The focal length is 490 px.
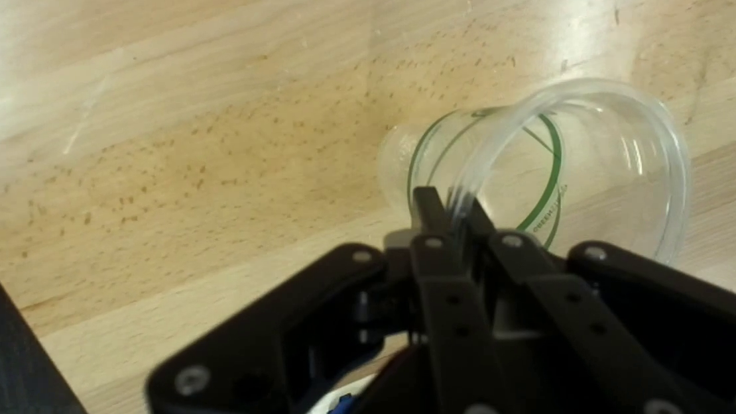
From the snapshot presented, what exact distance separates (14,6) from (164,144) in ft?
0.289

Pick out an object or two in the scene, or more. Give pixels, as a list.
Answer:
- clear cup (542, 172)

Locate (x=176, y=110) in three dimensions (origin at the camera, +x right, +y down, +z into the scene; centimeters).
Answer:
(-9.9, -5.0, 25.1)

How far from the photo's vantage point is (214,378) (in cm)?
8.0

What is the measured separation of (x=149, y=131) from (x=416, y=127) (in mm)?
143

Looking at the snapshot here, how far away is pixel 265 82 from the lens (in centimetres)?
25.5

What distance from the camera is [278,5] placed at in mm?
245

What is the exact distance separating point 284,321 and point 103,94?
0.666ft

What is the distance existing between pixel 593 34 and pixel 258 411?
284mm

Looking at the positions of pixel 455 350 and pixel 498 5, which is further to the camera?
pixel 498 5

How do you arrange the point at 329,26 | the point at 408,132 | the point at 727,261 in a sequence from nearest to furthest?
the point at 329,26 < the point at 408,132 < the point at 727,261

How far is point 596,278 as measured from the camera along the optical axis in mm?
114

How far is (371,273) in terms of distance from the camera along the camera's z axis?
113mm

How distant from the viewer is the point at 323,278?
109 mm

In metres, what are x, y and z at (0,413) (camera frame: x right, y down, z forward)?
(-0.905, 0.510, 1.203)

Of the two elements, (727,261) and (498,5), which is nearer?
(498,5)

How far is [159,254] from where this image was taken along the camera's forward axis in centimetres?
27.2

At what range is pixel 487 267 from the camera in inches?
5.02
